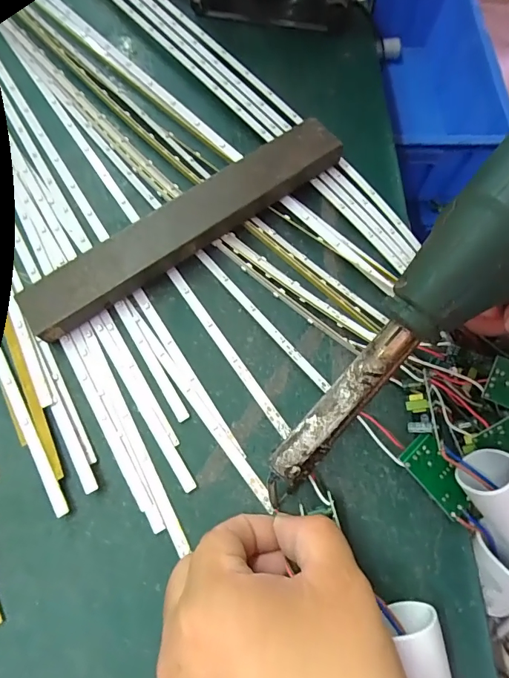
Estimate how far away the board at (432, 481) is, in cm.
20.6
